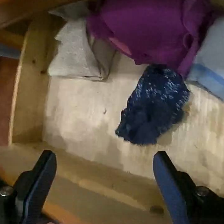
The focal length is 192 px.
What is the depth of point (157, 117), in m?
0.20
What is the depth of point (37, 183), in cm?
8.2
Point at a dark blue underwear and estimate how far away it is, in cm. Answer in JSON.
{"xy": [152, 105], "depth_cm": 20.5}
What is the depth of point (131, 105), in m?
0.23
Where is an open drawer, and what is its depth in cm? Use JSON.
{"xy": [28, 86], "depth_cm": 31.4}
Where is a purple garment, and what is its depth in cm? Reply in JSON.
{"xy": [148, 24], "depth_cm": 19.5}
